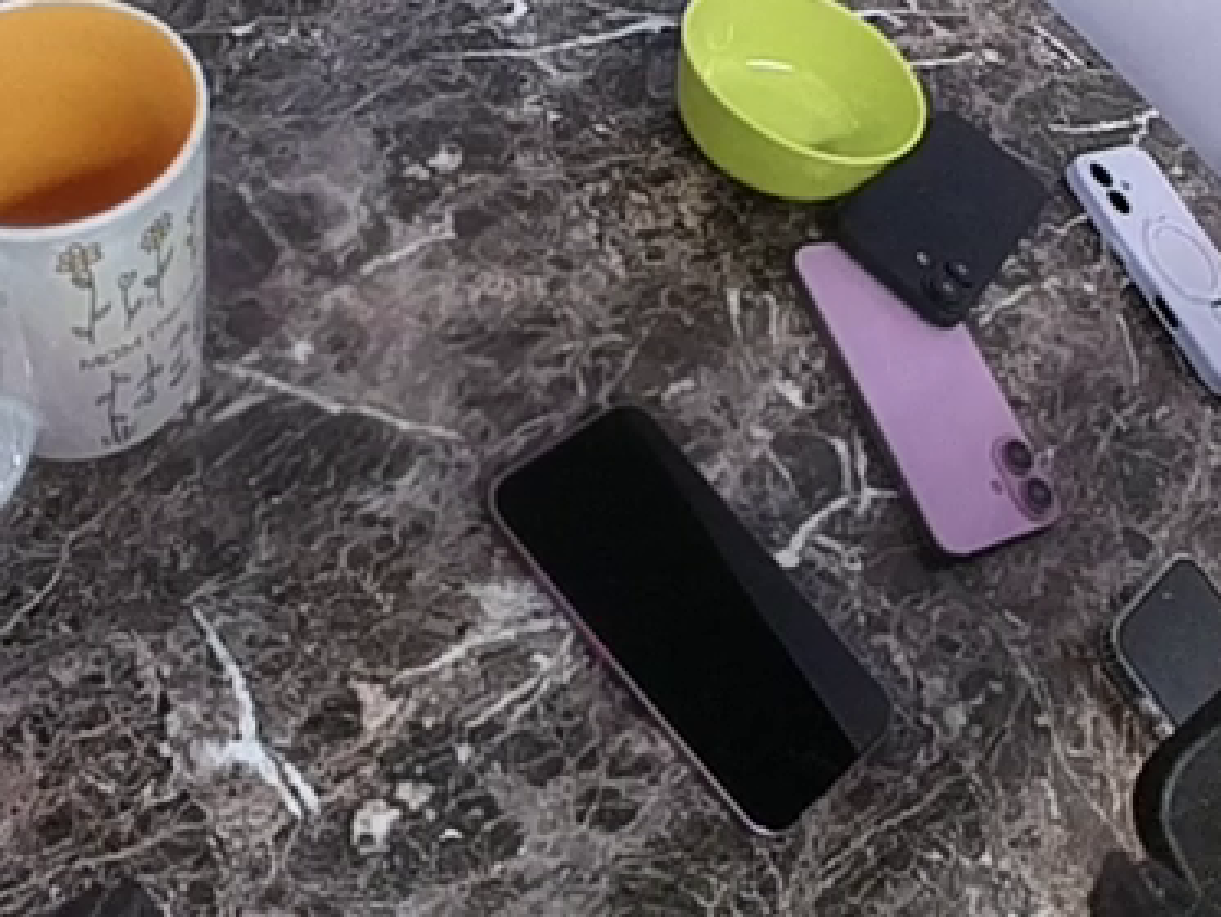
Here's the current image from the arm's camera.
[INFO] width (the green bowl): 4.2 in
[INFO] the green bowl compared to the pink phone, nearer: The pink phone
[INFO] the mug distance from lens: 11.9 in
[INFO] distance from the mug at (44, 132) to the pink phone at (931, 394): 13.3 in
